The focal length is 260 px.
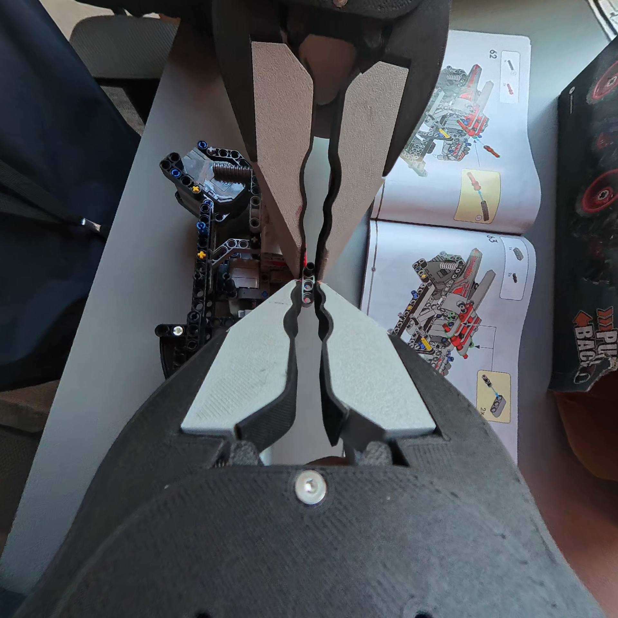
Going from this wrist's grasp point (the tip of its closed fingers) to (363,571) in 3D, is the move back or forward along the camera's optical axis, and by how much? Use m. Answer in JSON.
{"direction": "back", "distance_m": 0.113}

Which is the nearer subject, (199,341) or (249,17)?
(249,17)

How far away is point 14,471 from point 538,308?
1.743 feet

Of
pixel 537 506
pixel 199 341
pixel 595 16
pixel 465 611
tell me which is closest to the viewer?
pixel 465 611

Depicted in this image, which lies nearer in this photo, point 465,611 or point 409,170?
point 465,611

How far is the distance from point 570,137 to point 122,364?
0.41 m

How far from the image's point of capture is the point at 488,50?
238mm

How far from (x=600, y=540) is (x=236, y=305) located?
315 millimetres

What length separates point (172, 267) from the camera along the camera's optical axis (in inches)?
8.78

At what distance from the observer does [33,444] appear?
0.28 metres

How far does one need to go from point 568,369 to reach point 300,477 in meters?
0.23

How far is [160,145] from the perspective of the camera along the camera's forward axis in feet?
0.78

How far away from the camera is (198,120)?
0.24m

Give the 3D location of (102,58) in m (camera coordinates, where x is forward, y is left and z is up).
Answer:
(0.346, 0.275, 0.335)

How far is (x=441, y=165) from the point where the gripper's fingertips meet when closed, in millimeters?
158

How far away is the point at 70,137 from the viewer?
239 millimetres

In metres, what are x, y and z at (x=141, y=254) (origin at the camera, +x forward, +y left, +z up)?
(0.225, 0.145, 0.047)

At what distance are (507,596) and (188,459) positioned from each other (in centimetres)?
6.0

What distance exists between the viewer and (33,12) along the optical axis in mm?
209

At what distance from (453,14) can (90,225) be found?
402 millimetres

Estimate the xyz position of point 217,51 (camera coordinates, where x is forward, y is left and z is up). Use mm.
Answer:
(100, 35, 99)

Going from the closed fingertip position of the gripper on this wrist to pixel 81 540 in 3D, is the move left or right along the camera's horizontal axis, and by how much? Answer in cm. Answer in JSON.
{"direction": "left", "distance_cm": 4.0}

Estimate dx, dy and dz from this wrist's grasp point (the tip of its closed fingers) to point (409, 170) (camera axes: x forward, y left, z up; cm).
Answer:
(5.4, -8.1, 9.7)

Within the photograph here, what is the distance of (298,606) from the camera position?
3.7 cm

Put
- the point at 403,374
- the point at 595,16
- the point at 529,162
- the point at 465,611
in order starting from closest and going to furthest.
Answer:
the point at 465,611
the point at 403,374
the point at 529,162
the point at 595,16

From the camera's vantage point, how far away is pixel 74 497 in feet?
0.66

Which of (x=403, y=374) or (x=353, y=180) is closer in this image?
(x=403, y=374)
